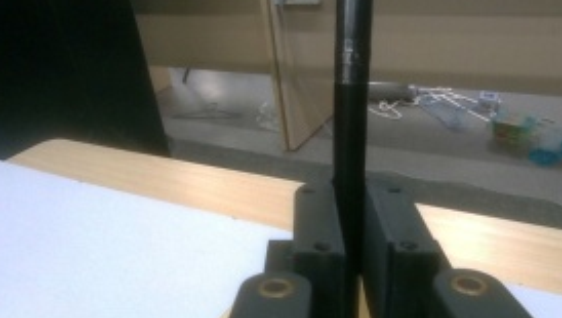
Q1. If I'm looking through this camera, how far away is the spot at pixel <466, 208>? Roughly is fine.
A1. 139 centimeters

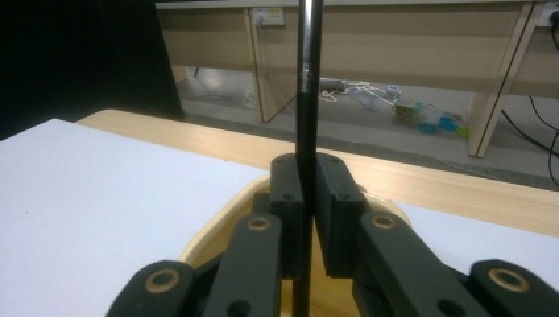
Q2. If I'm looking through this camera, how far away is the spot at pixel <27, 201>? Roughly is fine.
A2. 33 centimeters

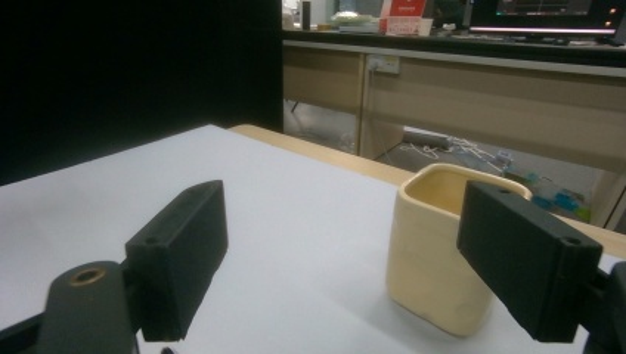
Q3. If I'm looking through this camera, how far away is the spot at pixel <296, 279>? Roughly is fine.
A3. 31 centimeters

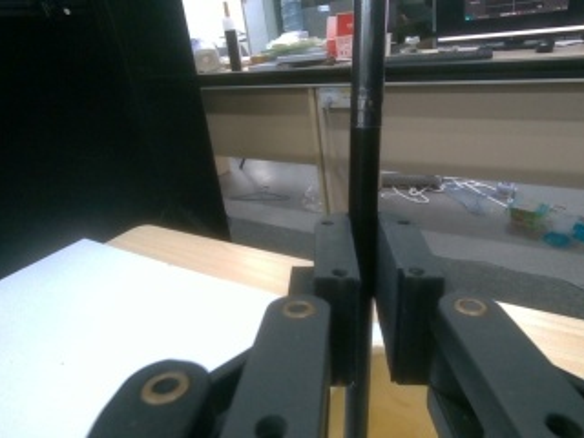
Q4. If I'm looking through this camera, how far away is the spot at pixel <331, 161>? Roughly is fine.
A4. 166 centimeters

